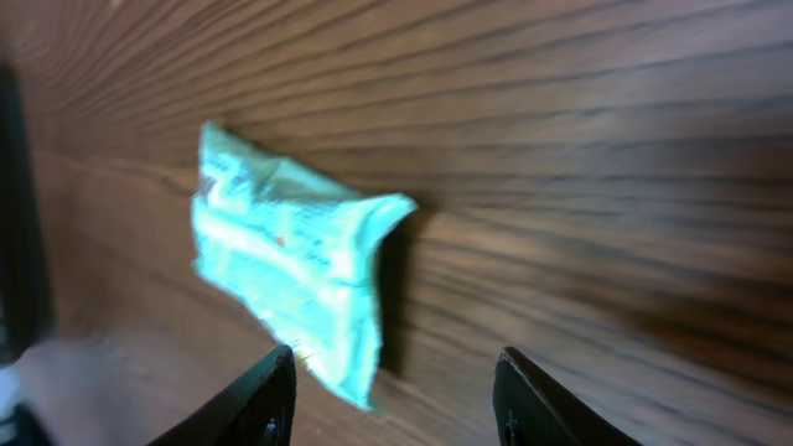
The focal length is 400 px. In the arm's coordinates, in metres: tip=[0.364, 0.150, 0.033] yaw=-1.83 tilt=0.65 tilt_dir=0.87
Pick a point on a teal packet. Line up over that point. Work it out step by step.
Teal packet: at (290, 229)
Going straight down, the gripper lands at: (470, 309)
Error right in the picture ≈ -0.064 m
Error up in the picture ≈ 0.021 m
Picture right, in the arm's axes = (cos(yaw), sin(yaw)) = (cos(-1.83), sin(-1.83)) = (-0.256, -0.967)
Picture up, in the arm's axes = (-sin(yaw), cos(yaw)) = (0.967, -0.256)
Move = error right · picture right + error up · picture up = -0.064 · (-0.256, -0.967) + 0.021 · (0.967, -0.256) = (0.037, 0.057) m
Target = tip + move = (0.364, 0.150) + (0.037, 0.057) = (0.401, 0.207) m
Length of the move = √(0.037² + 0.057²) = 0.068 m
Lined up before the move (within 0.02 m)? 0.068 ≥ 0.02, so no
